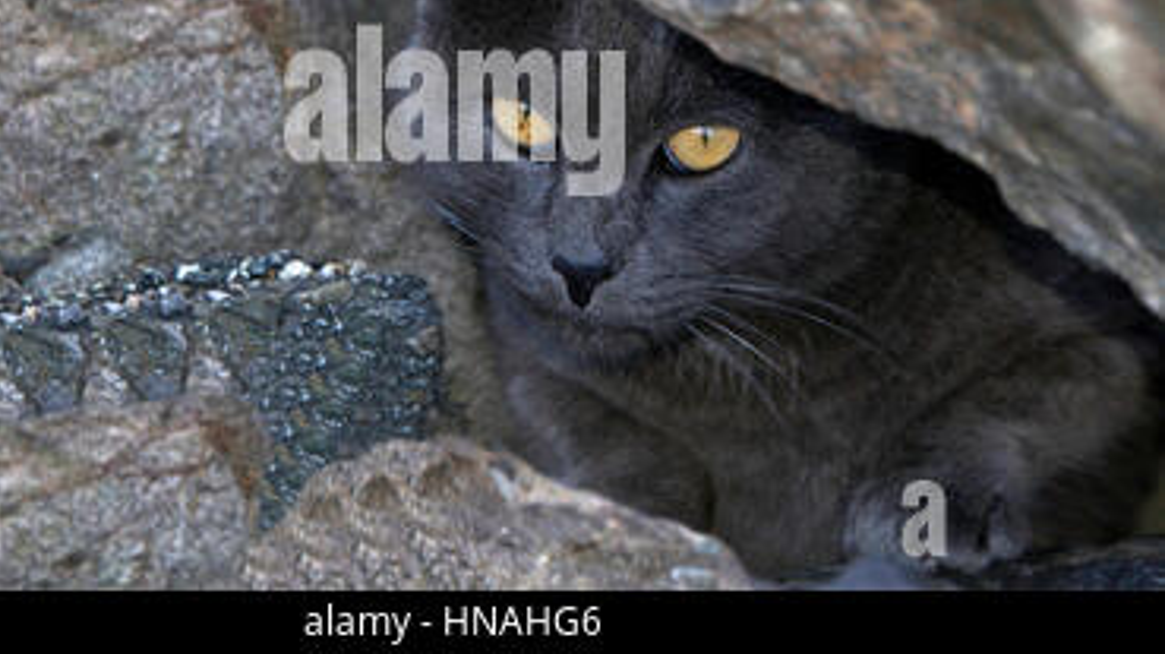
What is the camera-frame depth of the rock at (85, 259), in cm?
88.0
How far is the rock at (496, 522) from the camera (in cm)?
77.1
